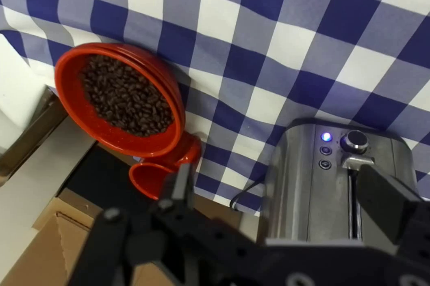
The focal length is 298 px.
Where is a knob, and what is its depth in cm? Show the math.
Pixel: (354, 141)
Opposite edges: (354, 130), (354, 153)
Apparent size = 153 - 130 = 23 px
Actual size ~ 2.5 cm
Distance from the camera = focal length * actual size / apparent size = 298 * 2.5 / 23 = 32.4 cm
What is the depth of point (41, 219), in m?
0.84
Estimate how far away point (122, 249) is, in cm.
9.3
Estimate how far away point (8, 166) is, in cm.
65.0
